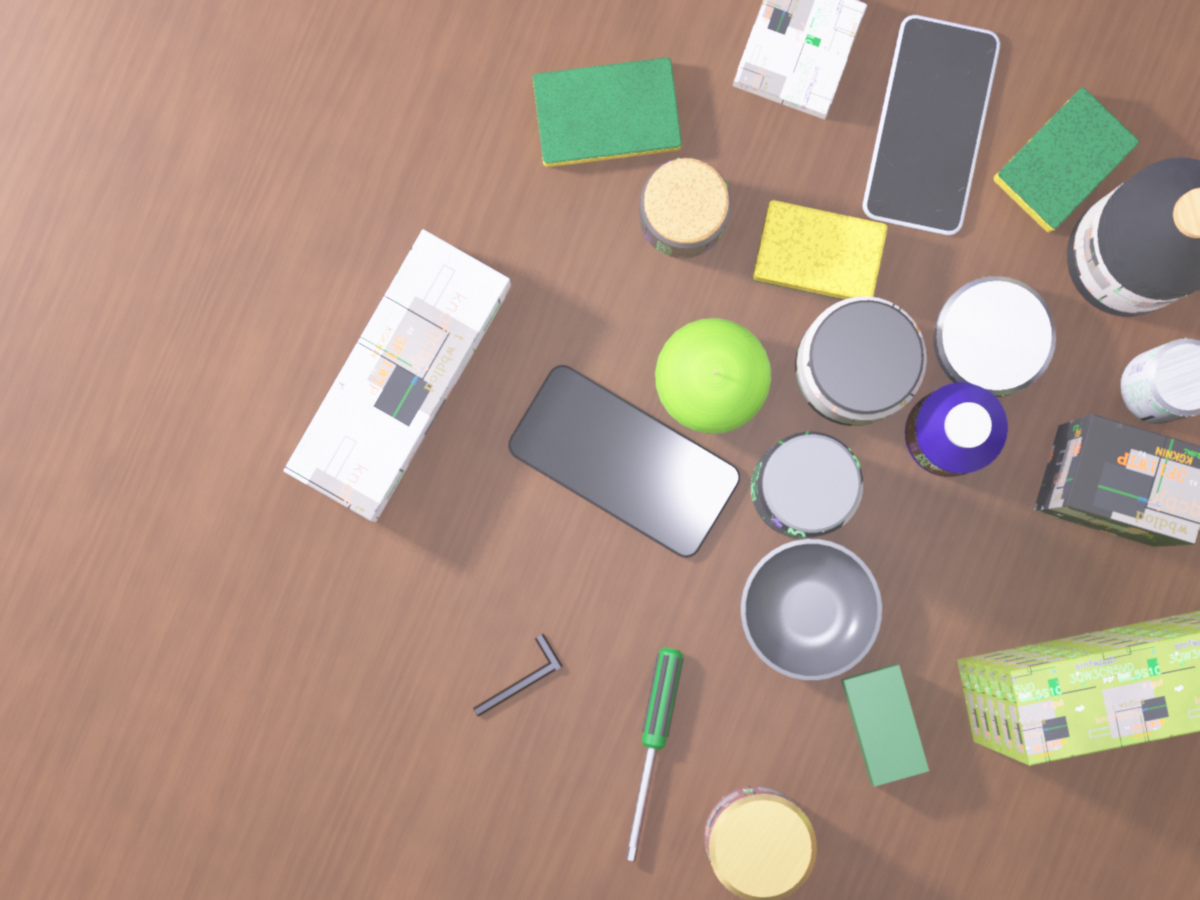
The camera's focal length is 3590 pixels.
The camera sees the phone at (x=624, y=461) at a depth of 2.57m.
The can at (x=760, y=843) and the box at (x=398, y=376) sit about 0.41m from each other.
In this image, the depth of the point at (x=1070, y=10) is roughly 2.59m.
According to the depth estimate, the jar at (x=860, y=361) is 2.45m from the camera.
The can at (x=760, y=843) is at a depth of 2.46m.
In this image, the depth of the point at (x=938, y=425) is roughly 2.46m.
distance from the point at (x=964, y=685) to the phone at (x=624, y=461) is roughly 0.29m
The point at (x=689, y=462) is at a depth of 2.57m.
